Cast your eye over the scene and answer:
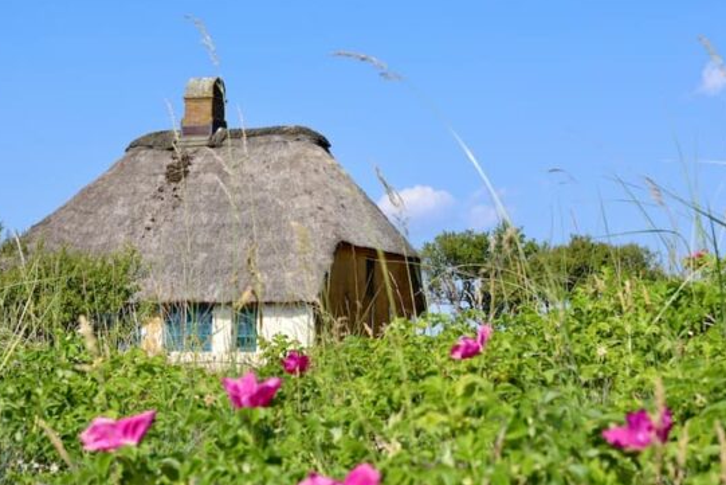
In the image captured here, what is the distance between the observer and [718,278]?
15.0 ft

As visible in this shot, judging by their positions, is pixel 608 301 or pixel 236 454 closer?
pixel 236 454

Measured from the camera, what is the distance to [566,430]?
2559 mm

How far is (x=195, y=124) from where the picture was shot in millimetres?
22077

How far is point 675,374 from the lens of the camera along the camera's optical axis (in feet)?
11.0

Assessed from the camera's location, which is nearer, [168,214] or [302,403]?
[302,403]

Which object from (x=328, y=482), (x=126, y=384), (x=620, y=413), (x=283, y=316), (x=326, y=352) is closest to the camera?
(x=328, y=482)

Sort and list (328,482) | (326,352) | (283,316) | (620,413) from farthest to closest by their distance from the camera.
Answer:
1. (283,316)
2. (326,352)
3. (620,413)
4. (328,482)

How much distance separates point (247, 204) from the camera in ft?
61.4

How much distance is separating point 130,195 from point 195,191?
1.56m

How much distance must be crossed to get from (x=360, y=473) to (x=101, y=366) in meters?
1.91

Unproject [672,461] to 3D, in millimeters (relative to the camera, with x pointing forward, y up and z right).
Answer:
(2809, -548, 774)

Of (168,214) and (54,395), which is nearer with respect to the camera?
(54,395)

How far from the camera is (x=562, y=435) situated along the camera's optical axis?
2.51 meters

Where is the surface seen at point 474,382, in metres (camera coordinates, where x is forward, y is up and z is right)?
(2.79, -0.35, 0.28)

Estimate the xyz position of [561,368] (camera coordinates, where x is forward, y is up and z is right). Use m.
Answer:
(3.99, -0.45, 0.71)

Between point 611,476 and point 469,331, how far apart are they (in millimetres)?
2153

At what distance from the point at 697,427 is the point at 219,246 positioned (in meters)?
16.1

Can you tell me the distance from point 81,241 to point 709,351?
57.1ft

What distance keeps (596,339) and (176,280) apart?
1409cm

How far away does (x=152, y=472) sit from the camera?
2725 millimetres

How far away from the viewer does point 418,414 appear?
2.83m

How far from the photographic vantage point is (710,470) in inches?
106
